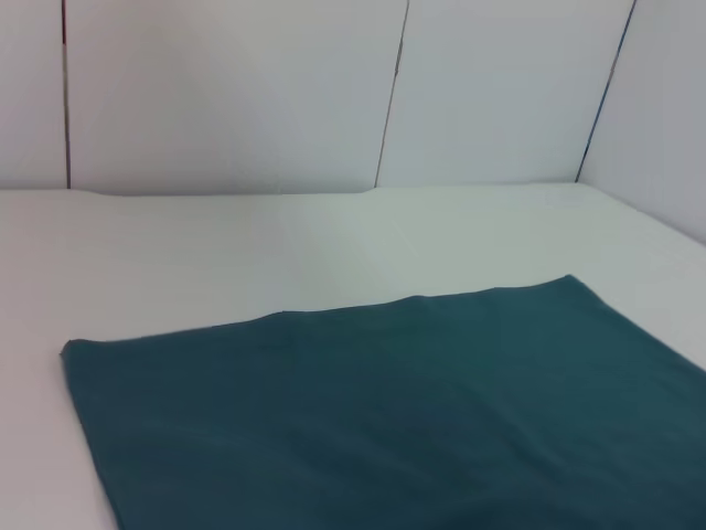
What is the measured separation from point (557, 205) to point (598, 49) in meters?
0.231

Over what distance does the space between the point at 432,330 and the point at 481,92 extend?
44.7 centimetres

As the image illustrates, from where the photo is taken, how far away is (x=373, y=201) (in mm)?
882

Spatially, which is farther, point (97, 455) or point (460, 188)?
point (460, 188)

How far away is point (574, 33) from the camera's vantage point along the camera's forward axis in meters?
0.939

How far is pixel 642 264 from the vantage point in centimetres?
81.9

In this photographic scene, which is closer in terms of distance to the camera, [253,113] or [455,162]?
[253,113]

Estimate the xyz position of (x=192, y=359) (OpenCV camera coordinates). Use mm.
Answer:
(-117, 70, 516)

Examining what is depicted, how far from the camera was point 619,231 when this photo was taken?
35.93 inches

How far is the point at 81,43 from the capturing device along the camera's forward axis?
27.62 inches

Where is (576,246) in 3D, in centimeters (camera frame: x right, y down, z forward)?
(28.7, -2.7, 84.0)

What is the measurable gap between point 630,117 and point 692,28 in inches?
5.79

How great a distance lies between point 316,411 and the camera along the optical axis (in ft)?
1.580

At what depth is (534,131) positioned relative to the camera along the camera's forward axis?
3.273 ft

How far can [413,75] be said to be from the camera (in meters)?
0.865

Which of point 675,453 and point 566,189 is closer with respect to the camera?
point 675,453

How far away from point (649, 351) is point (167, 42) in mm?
582

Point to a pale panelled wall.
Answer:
(332, 89)
